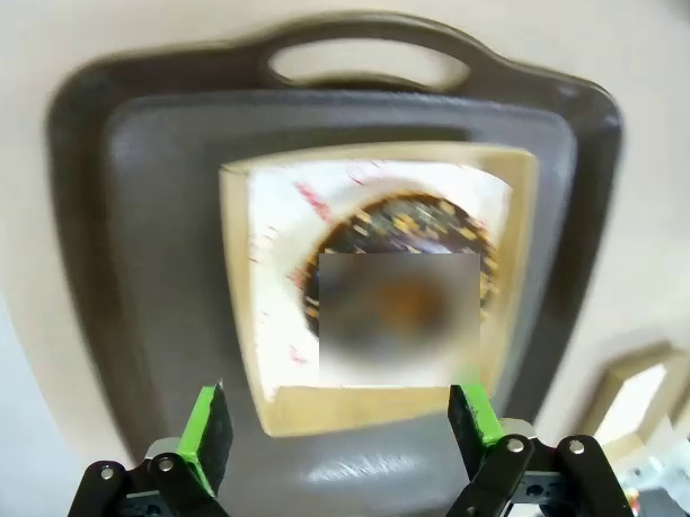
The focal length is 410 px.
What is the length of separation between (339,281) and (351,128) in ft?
0.232

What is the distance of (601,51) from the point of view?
185 millimetres

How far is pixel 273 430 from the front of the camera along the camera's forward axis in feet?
0.660

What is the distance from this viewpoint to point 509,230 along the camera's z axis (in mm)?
185

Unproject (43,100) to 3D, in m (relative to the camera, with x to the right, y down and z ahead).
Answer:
(-0.147, -0.078, 0.150)

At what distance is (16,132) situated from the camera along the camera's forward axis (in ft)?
0.499

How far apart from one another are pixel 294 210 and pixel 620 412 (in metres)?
0.406

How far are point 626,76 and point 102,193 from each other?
1.003ft

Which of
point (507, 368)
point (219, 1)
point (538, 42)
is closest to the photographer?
point (219, 1)

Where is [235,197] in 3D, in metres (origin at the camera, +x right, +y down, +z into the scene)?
(-0.043, -0.024, 0.155)

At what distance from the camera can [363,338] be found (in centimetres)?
18.5

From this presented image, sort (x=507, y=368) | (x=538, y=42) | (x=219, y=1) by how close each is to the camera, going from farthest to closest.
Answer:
(x=507, y=368) → (x=538, y=42) → (x=219, y=1)

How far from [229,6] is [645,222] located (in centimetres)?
30.0

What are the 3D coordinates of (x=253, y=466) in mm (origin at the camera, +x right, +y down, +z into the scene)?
(-66, 151, 265)

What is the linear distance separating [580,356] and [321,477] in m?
0.225

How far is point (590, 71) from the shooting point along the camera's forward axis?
0.190 metres

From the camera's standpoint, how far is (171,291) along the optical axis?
0.657 feet

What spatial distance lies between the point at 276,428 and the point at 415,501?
20.3 centimetres

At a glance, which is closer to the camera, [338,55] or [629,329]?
[338,55]

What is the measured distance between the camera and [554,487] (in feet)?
0.277

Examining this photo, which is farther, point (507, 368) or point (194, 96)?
point (507, 368)

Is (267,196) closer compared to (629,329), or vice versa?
(267,196)

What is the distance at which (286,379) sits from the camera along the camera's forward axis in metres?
0.218
